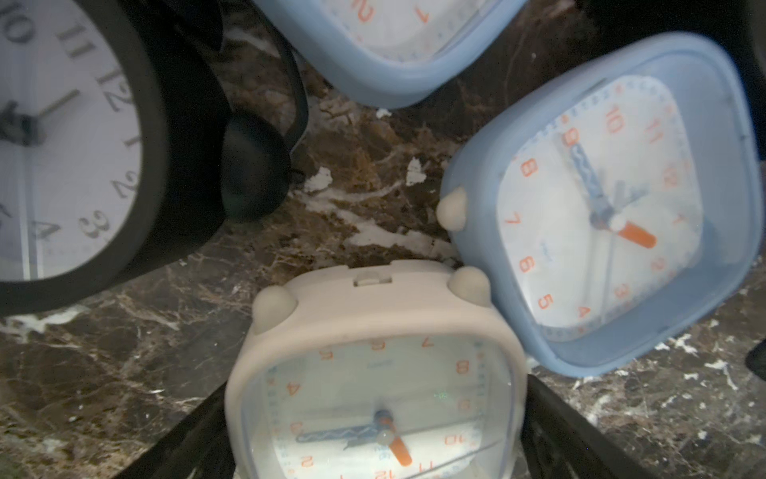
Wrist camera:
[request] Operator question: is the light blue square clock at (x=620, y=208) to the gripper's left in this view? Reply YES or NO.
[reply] NO
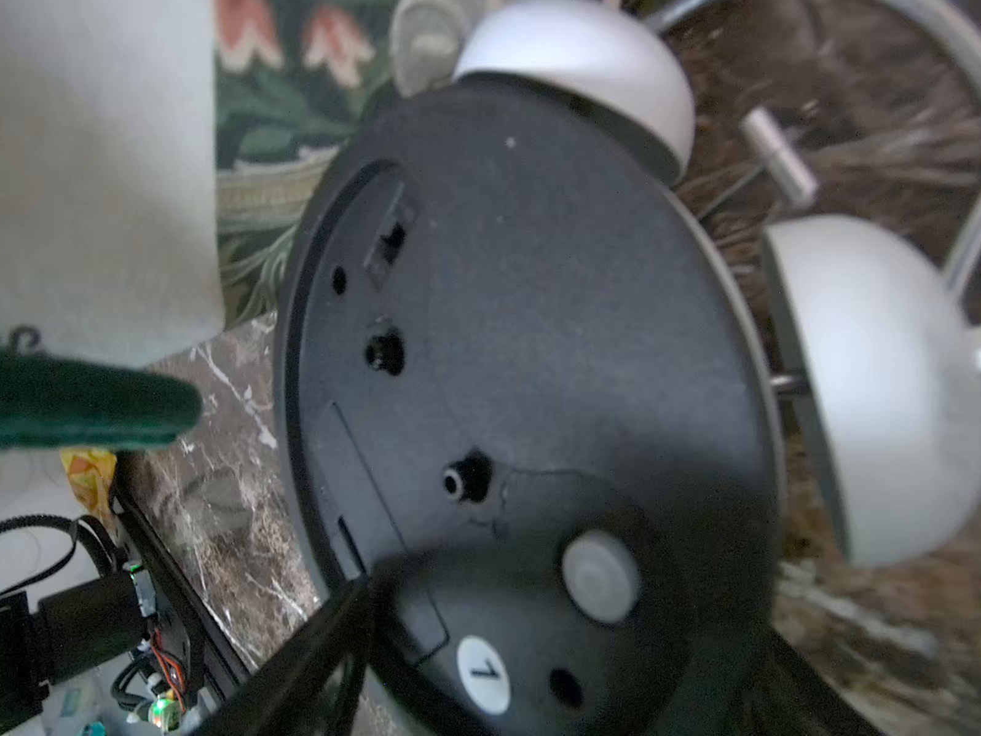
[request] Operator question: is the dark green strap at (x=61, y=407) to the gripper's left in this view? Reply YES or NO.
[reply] YES
